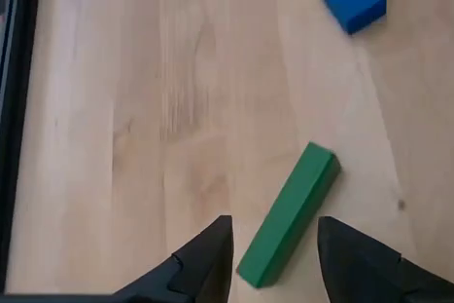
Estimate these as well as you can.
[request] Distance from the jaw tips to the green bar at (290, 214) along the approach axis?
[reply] 1.5in
